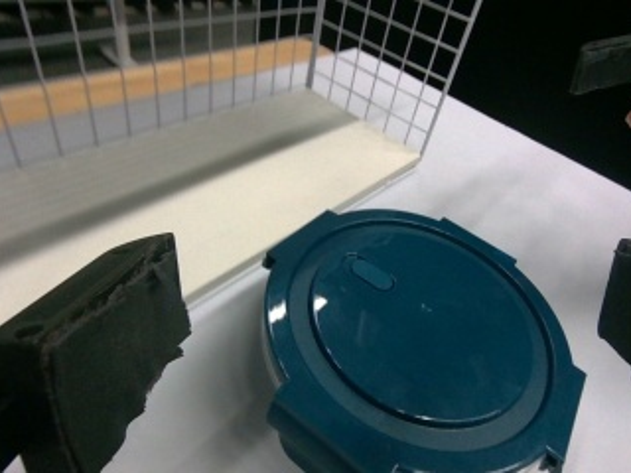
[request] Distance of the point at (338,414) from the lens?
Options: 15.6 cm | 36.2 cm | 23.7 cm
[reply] 15.6 cm
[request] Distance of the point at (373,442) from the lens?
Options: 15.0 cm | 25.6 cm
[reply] 15.0 cm
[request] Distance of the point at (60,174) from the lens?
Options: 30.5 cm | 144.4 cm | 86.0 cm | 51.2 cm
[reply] 30.5 cm
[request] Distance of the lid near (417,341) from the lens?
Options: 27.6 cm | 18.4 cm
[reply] 18.4 cm
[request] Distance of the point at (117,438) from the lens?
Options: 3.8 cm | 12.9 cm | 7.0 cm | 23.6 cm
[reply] 7.0 cm
